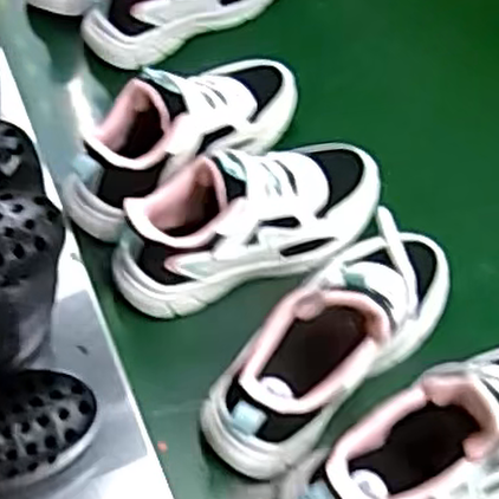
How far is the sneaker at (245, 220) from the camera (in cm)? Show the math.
Opposite edges: (110, 267), (379, 169)
Physical size parallel to the image plane: about 23.3 cm
Apparent size = sqrt((379 - 110)^2 + (267 - 169)^2) = 286 px
Focal length: about 820 px
Distance from the camera = focal length * physical size / apparent size = 820 * 23.3 / 286 = 66.8 cm
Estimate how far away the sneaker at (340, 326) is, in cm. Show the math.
Opposite edges: (214, 453), (435, 241)
Physical size parallel to the image plane: about 22.5 cm
Apparent size = sqrt((435 - 214)^2 + (453 - 241)^2) = 306 px
Distance from the camera = focal length * physical size / apparent size = 820 * 22.5 / 306 = 60.3 cm
